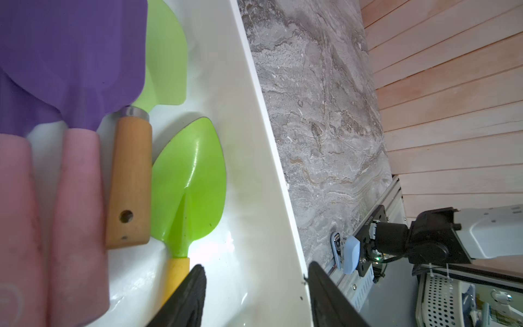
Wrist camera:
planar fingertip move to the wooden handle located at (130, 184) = 0.078 metres left, 0.028 metres up
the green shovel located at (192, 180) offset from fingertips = 0.055 metres left, 0.007 metres up, 0.073 metres forward
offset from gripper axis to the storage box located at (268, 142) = 0.009 metres right, 0.042 metres up
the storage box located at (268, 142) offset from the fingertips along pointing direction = 0.068 metres
